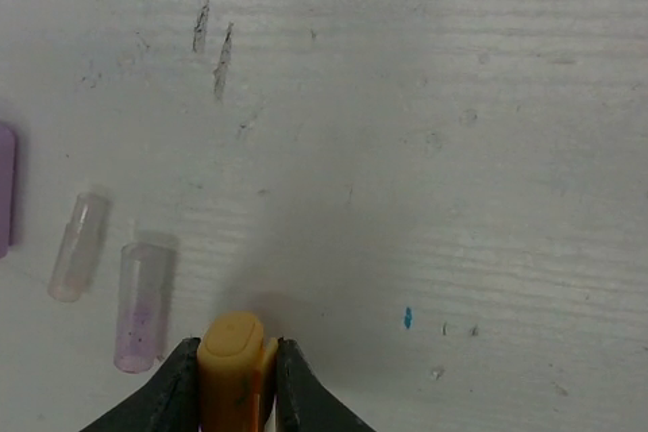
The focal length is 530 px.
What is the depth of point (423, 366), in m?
0.153
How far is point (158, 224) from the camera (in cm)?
15.3
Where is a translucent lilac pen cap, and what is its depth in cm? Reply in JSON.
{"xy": [147, 263], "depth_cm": 15.8}
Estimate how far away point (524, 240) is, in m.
0.136
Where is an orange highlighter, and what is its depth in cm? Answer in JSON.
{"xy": [234, 358], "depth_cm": 12.2}
